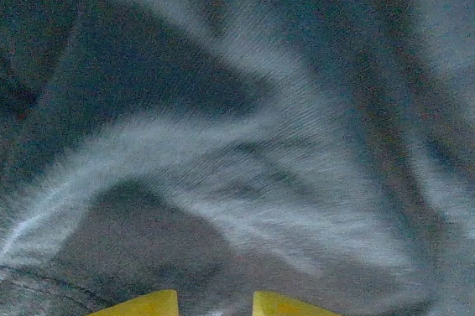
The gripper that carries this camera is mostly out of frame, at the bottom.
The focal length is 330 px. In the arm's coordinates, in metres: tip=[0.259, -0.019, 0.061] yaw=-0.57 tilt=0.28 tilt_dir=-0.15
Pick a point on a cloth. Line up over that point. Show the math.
Cloth: at (216, 145)
Going straight down, the gripper lands at: (191, 242)
Error right in the picture ≈ 0.009 m
Error up in the picture ≈ 0.040 m
Picture right, in the arm's axes = (cos(yaw), sin(yaw)) = (cos(-0.57), sin(-0.57)) = (0.842, -0.540)
Picture up, in the arm's axes = (-sin(yaw), cos(yaw)) = (0.540, 0.842)
Move = error right × picture right + error up × picture up = 0.009 × (0.842, -0.540) + 0.040 × (0.540, 0.842) = (0.029, 0.029) m
New position = tip + move = (0.259, -0.019) + (0.029, 0.029) = (0.288, 0.010) m
Length of the move = √(0.029² + 0.029²) = 0.041 m
Lined up before moving (within 0.02 m)? 0.041 ≥ 0.02, so no
